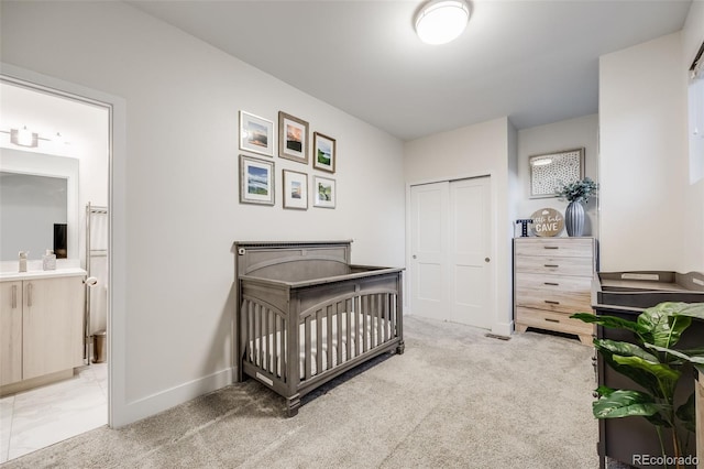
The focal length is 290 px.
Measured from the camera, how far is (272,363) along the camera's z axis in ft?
6.56

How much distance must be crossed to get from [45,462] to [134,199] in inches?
55.3

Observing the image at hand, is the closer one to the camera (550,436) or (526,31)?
(550,436)

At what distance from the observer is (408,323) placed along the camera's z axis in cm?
386

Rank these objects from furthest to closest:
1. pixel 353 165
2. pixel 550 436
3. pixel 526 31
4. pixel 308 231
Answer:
pixel 353 165 > pixel 308 231 > pixel 526 31 > pixel 550 436

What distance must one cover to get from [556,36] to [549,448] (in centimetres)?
261

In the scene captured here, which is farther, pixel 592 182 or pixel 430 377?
pixel 592 182

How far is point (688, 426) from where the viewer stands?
106 centimetres

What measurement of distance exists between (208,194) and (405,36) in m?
1.81

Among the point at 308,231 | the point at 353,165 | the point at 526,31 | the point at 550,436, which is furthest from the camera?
the point at 353,165

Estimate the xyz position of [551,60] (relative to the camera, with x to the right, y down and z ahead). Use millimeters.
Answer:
(1607, -1403, 2346)

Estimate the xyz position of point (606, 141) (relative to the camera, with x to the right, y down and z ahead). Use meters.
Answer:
(2.02, -0.74, 2.31)

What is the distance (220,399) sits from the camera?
203 centimetres

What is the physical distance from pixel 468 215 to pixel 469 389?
2.27m

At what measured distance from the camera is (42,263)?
8.27 feet

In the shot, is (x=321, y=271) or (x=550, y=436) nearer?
(x=550, y=436)

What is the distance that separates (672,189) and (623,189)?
0.26 meters

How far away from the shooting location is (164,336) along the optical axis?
1.93 meters

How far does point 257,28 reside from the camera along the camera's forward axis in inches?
78.7

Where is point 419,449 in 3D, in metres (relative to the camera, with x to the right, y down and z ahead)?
(0.35, 1.13, 1.53)

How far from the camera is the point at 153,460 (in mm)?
1451

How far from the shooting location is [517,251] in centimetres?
345

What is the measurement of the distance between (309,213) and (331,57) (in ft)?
4.46
